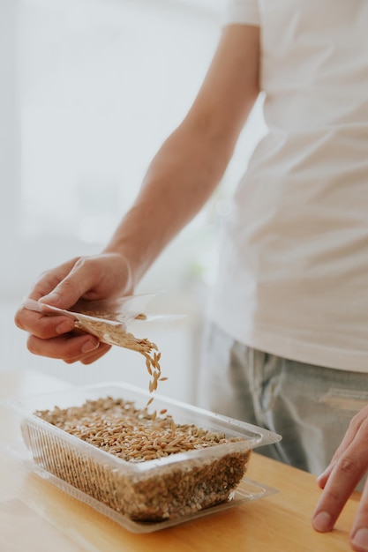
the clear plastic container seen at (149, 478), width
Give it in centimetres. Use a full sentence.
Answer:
The clear plastic container seen at (149, 478) is roughly 10 cm across.
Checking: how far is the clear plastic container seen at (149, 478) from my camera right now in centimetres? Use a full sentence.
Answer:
The distance between the camera and the clear plastic container seen at (149, 478) comes out to 71 cm.
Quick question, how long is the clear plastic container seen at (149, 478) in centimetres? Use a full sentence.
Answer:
The object referred to as the clear plastic container seen at (149, 478) is roughly 18 cm long.
